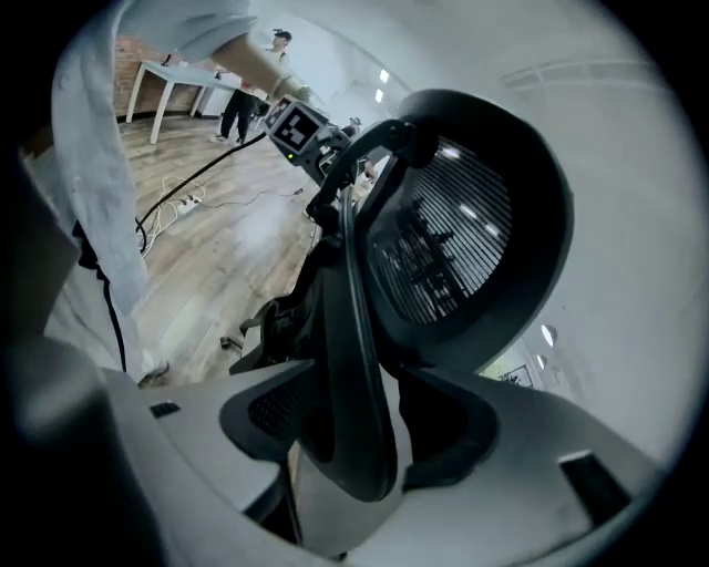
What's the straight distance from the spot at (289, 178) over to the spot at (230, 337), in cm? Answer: 241.6 cm.
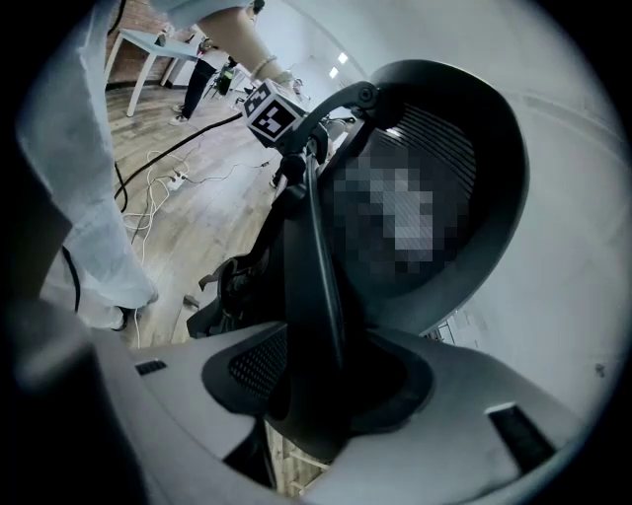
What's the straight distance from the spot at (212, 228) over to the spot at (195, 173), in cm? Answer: 62.1 cm.
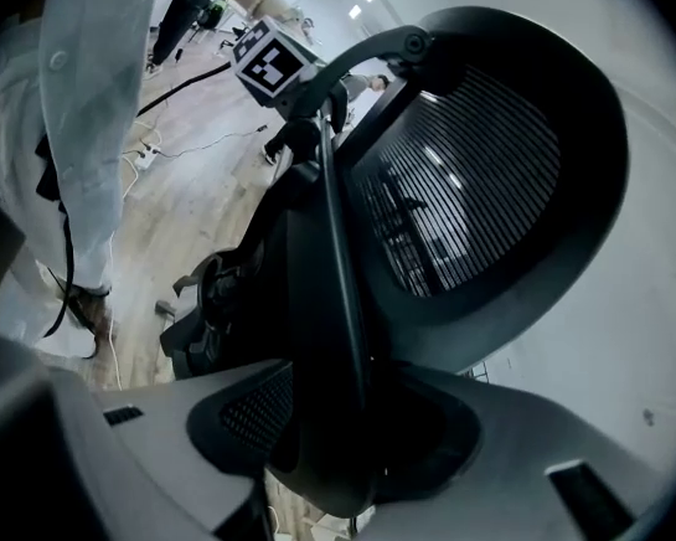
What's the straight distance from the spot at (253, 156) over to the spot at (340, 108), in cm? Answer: 184.7 cm.
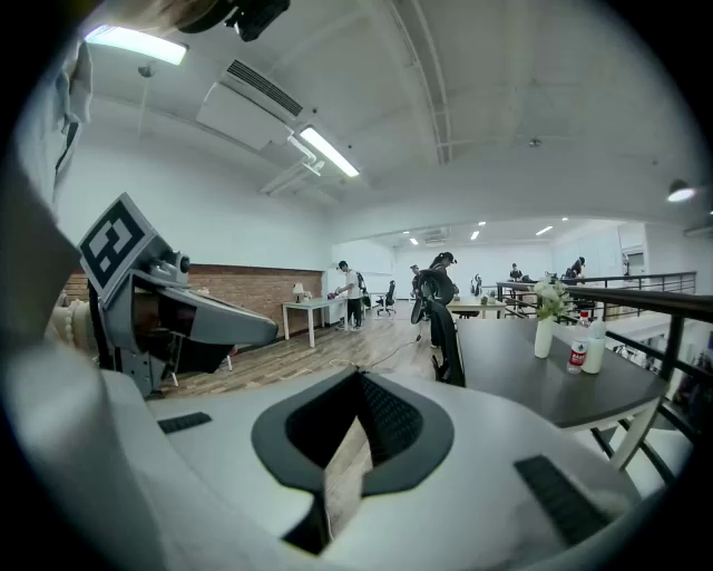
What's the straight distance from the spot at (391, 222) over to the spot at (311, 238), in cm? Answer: 174.5 cm.
